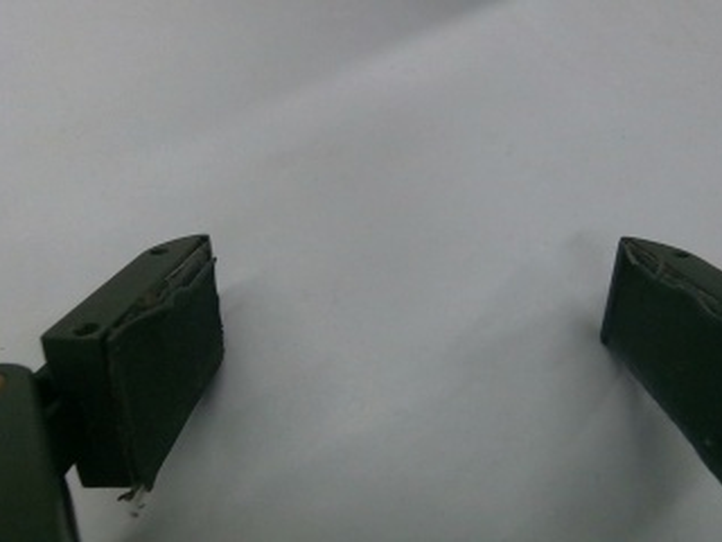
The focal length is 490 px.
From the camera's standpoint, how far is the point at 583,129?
0.124 metres

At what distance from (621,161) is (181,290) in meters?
0.106

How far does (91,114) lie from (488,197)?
103 mm

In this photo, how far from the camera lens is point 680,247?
0.356 ft

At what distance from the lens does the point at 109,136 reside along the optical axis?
0.125 metres

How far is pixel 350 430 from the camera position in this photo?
93 millimetres

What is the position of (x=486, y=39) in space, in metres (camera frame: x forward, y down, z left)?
(0.138, -0.066, -0.036)

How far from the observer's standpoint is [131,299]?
0.069 metres

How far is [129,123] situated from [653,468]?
141mm

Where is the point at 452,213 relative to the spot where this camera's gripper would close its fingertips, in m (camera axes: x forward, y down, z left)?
(0.003, -0.015, -0.007)

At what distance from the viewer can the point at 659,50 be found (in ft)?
0.445

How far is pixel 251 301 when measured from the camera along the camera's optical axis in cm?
10.5

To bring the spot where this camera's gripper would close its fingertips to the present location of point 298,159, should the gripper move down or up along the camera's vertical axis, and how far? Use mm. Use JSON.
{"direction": "up", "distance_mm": 30}

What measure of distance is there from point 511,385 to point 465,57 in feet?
0.299

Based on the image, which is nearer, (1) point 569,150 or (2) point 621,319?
(2) point 621,319

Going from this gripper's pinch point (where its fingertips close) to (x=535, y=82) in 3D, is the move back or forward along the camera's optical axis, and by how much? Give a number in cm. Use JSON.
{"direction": "forward", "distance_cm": 2.0}

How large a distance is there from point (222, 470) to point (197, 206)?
0.059 m

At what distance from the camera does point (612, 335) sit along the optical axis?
0.094m

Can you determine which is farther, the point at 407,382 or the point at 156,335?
the point at 407,382

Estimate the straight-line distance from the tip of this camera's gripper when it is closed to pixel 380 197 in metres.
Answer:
0.022

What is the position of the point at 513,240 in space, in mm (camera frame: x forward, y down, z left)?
(110, -7, -35)

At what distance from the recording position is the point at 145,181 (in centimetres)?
11.9

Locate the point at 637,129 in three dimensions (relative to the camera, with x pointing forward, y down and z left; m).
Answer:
(0.123, -0.037, -0.072)

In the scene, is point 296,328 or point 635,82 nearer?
point 296,328

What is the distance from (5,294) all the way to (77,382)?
0.061 m

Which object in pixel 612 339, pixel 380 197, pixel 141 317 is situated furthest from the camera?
pixel 380 197

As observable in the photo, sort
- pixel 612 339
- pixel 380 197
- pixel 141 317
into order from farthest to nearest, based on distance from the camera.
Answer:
pixel 380 197
pixel 612 339
pixel 141 317
